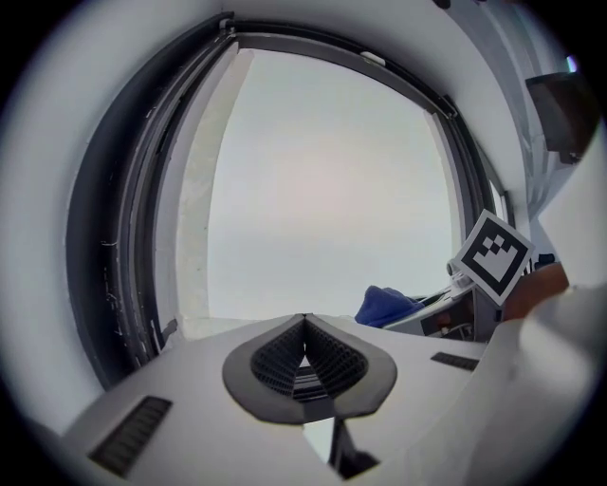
<question>Compute the norm of the vector from the cloth at pixel <387, 307> to pixel <384, 188>.</question>
<answer>Approx. 25.7 cm.</answer>
<question>Tell me how much more distant the cloth at pixel <387, 307> is than pixel <371, 341>.</question>
<answer>Approx. 10.4 cm.</answer>
<question>ok so pixel <401, 302> and pixel <321, 124>, which one is further away from the camera in this shot</question>
<answer>Pixel <321, 124>.</answer>
<question>Does pixel <284, 217> lie beyond 40 cm of the camera?</question>
<answer>No.</answer>
<question>Which is the more distant of pixel <198, 214> and pixel <412, 261>?</question>
<answer>Pixel <412, 261>.</answer>
<question>Estimate depth: pixel <384, 188>.</question>
<answer>Approx. 29.3 cm.</answer>
<question>how far apart pixel <371, 341> and pixel <284, 217></question>
<answer>Approx. 21.5 cm.</answer>
